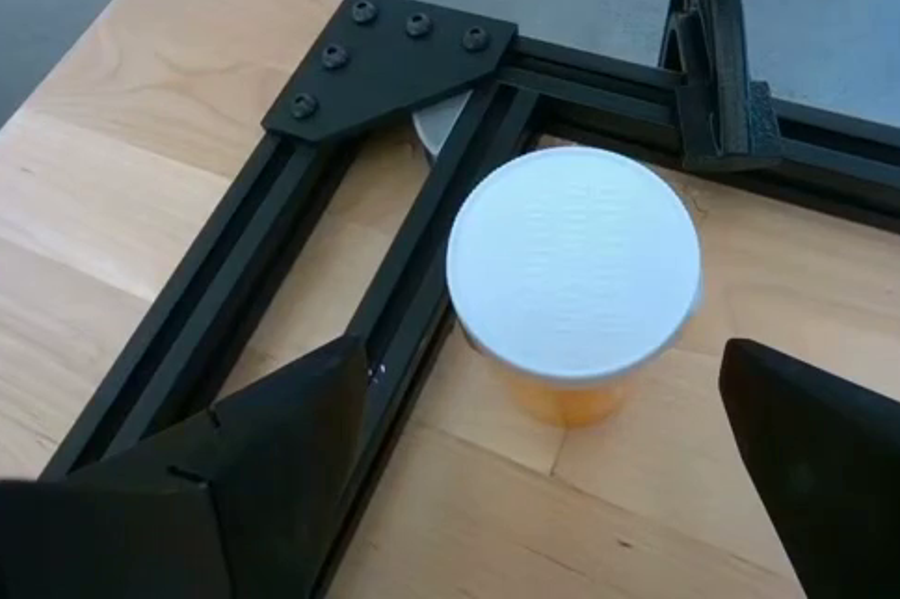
1. If the image is given a quarter turn counterclockwise, would the black corner rail @ x=424, y=227 end up above or below the orange bottle @ x=573, y=287?
below
2. Pushing the orange bottle @ x=573, y=287 in a straight line until it touches the black corner rail @ x=424, y=227: which way does the orange bottle @ x=573, y=287 travel in the camera's view, right or left?
left
3. First claim: the orange bottle @ x=573, y=287 is closer to the camera than the black corner rail @ x=424, y=227. Second claim: the black corner rail @ x=424, y=227 is closer to the camera than the orange bottle @ x=573, y=287. Which should be rejected, the first claim or the second claim?
the second claim
